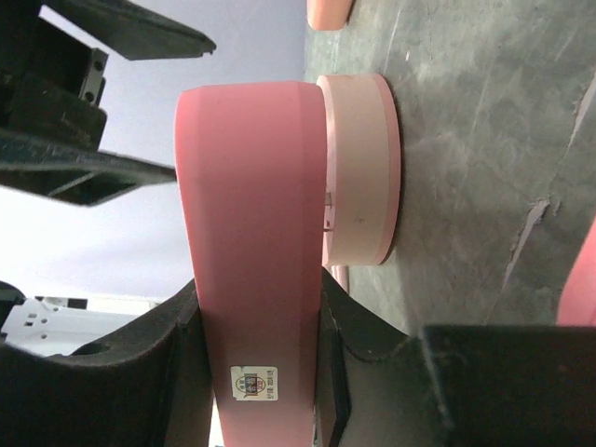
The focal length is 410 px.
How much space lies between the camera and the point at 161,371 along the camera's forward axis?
0.223 ft

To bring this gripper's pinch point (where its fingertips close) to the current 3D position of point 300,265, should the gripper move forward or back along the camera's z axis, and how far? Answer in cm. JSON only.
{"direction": "back", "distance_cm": 5.6}

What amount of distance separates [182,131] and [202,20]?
1.758 ft

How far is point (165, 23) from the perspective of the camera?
194 mm

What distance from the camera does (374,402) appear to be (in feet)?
0.169

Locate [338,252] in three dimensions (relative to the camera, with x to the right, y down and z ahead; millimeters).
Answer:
(19, 14, 191)

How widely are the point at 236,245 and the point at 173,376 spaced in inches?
1.16

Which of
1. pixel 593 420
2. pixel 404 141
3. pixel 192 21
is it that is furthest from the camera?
pixel 192 21

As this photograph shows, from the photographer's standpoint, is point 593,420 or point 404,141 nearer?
point 593,420

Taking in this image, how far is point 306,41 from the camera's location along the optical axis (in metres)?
0.525

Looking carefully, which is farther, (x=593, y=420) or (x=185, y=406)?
(x=185, y=406)

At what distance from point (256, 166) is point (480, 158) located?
68 millimetres

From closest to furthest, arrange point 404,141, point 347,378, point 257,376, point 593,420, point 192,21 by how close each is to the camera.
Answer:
point 593,420
point 347,378
point 257,376
point 404,141
point 192,21

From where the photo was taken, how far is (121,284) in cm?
82.7

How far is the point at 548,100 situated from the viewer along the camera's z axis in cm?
8.6

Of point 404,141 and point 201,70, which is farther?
point 201,70

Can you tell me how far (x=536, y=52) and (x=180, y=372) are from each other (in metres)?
0.102

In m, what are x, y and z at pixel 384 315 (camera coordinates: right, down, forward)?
(0.044, 0.047, 0.208)

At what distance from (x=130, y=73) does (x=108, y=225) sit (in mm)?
299

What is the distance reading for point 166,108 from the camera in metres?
0.603

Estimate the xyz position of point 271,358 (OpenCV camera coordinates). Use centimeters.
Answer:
(-0.7, 3.6, 10.7)

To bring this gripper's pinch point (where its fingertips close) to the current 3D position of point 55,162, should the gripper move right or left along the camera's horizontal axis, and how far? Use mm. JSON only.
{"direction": "left", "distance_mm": 103}

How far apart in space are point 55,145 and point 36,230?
0.674 metres

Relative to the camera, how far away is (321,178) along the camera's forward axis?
8.3cm

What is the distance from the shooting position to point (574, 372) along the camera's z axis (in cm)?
3.3

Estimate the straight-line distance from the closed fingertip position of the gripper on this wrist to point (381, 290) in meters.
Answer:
0.085

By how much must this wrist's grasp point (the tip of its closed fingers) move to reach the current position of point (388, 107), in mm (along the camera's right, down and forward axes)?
(50, -69, 31)
